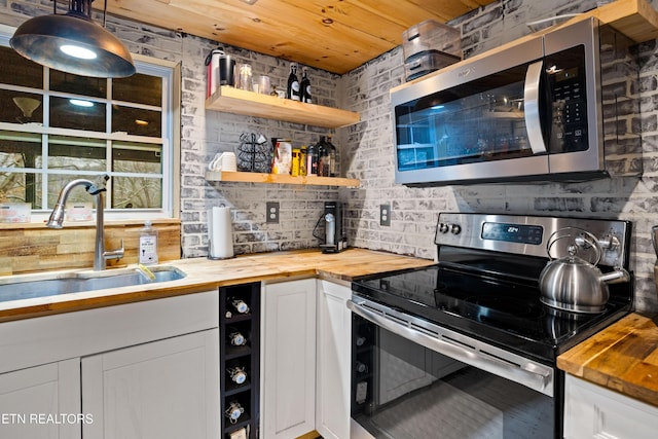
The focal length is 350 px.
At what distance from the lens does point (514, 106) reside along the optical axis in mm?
1251

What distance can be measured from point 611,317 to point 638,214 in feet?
1.36

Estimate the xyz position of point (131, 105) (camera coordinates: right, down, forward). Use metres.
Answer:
(-1.10, -0.64, 1.98)

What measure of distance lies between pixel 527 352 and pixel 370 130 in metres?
1.77

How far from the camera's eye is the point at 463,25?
184 cm

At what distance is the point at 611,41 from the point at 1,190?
99.3 inches

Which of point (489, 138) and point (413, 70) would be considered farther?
point (413, 70)

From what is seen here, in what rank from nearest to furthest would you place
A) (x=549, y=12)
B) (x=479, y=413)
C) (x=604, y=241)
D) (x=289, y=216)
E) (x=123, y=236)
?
(x=479, y=413)
(x=604, y=241)
(x=549, y=12)
(x=123, y=236)
(x=289, y=216)

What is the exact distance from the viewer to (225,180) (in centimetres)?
192

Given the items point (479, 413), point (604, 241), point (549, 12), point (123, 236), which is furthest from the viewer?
point (123, 236)

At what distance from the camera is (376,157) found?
2.35 metres

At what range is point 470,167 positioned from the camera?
1413 millimetres

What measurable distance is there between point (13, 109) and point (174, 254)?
1007mm

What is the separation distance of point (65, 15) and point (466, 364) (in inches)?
65.5

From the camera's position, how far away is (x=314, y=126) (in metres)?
2.55

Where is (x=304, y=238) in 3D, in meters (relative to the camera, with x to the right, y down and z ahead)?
(-0.17, 0.13, 2.50)

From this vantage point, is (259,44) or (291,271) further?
(259,44)

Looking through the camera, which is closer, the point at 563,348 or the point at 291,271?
the point at 563,348

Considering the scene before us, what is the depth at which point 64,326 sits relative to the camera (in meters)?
1.20

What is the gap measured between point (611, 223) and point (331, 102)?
1905 mm

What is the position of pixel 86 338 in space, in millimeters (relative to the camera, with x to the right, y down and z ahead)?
(-846, 417, 1238)

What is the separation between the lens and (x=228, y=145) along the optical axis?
2.17 meters

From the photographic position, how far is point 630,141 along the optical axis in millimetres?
1226
